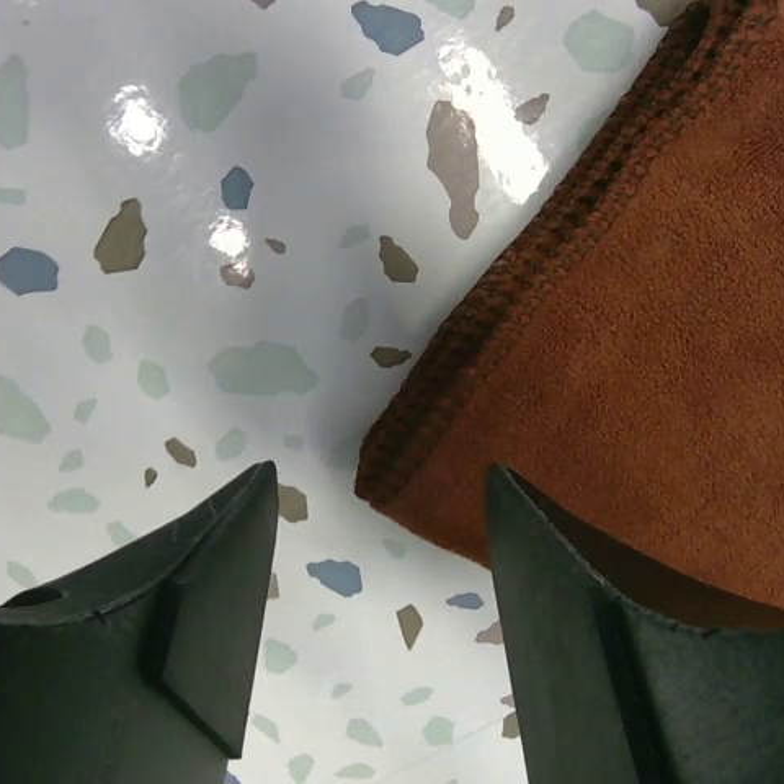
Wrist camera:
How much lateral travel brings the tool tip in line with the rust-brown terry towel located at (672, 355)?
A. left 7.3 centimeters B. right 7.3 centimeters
B
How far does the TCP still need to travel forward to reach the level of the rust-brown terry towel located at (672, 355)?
3.0 centimeters
